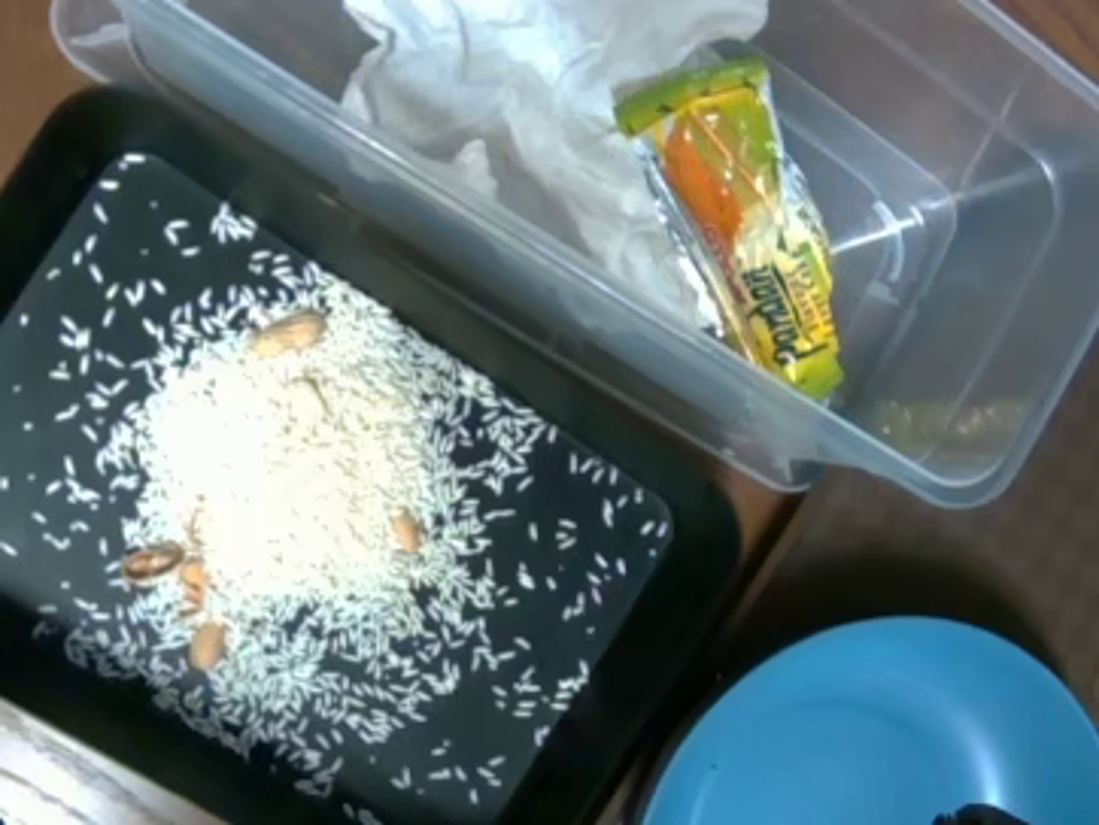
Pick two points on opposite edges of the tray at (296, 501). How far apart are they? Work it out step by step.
Actual size ≈ 21.0 cm
Opposite edges: (129, 763), (447, 267)
Apparent size = √((447 - 129)² + (763 - 267)²) = 589 px
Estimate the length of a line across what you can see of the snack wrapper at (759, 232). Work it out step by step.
Actual size ≈ 4.9 cm
Opposite edges: (687, 259), (816, 212)
Apparent size = √((816 - 687)² + (259 - 212)²) = 137 px
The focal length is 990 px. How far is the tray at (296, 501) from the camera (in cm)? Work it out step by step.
Depth = focal length · actual size / apparent size = 990 · 21.0 / 589 = 35.3 cm
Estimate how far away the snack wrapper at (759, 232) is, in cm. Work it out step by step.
Depth = focal length · actual size / apparent size = 990 · 4.9 / 137 = 35.4 cm
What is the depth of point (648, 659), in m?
0.381
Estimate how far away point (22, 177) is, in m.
0.330
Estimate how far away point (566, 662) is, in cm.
38.0
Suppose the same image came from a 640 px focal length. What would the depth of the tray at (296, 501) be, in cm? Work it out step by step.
Depth = focal length · actual size / apparent size = 640 · 21.0 / 589 = 22.8 cm
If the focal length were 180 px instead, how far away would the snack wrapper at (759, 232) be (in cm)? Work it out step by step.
Depth = focal length · actual size / apparent size = 180 · 4.9 / 137 = 6.4 cm
